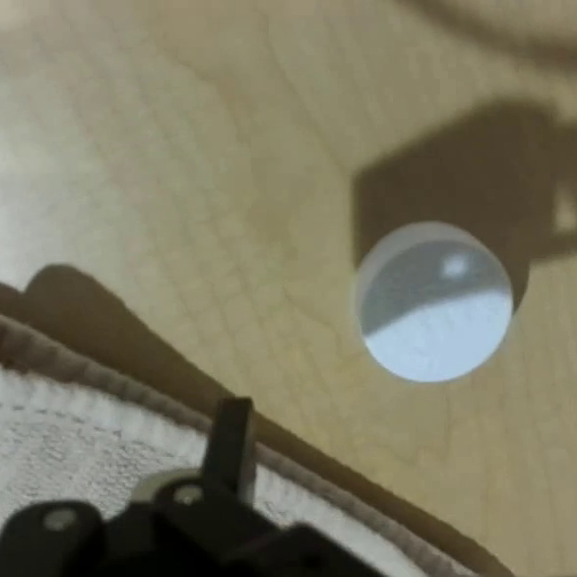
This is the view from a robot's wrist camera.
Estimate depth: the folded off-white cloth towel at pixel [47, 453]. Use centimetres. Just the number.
20.3
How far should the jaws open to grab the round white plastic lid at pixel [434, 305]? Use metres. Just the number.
0.043
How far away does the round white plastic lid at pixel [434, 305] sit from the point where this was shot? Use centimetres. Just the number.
20.1
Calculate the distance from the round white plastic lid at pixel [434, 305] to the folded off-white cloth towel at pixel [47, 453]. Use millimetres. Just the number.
116
